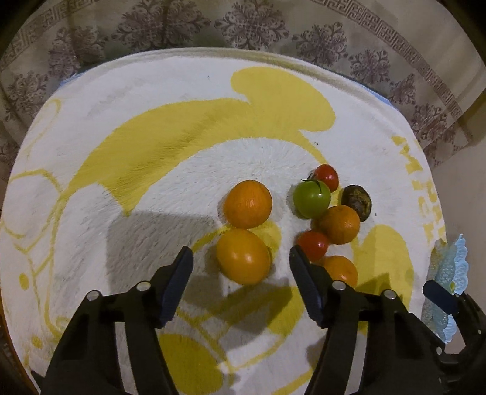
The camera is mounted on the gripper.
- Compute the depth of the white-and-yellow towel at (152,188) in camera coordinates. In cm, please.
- Around 14.5 cm.
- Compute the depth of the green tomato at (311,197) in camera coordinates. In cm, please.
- Around 14.8 cm.
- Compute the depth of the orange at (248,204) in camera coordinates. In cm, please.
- Around 12.7 cm.
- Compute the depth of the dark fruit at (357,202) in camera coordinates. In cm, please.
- Around 16.4 cm.
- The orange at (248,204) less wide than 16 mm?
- no
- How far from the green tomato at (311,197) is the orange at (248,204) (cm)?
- Close to 5.8 cm.
